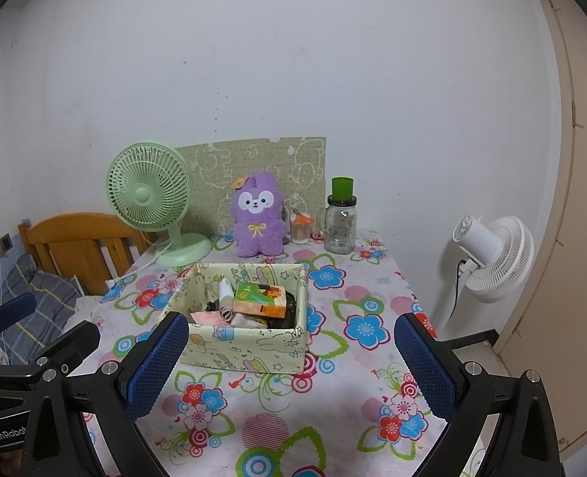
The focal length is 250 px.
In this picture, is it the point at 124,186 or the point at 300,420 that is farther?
the point at 124,186

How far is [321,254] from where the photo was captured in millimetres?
630

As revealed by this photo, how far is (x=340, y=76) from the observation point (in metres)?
0.560

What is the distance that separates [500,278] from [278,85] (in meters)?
0.810

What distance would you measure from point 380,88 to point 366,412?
2.389 ft

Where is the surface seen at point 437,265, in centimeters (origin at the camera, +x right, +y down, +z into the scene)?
(53.5, 10.0, 81.3)

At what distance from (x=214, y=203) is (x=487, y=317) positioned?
1.399 metres

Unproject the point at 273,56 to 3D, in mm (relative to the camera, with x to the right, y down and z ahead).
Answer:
(-53, -489, 535)

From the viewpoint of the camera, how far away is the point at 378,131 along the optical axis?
62.4 cm

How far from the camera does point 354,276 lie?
0.539 m

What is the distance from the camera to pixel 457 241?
623 millimetres

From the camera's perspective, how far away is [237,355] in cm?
29.8

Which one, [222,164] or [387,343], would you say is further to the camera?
[222,164]

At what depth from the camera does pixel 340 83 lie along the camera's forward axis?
569 mm

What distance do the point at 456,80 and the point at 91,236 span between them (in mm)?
1381

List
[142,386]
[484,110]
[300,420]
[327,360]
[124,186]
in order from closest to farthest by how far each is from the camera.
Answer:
[142,386], [300,420], [327,360], [124,186], [484,110]

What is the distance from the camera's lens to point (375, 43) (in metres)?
0.506

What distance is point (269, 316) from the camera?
332 mm

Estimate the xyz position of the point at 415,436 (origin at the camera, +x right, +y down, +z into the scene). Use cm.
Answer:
(15.3, 24.5, 20.8)

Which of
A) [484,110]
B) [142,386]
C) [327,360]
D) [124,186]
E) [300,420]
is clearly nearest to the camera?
[142,386]

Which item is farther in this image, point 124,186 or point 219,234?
point 219,234

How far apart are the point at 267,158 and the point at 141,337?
0.542 m

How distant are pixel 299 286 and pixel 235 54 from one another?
61.8 cm
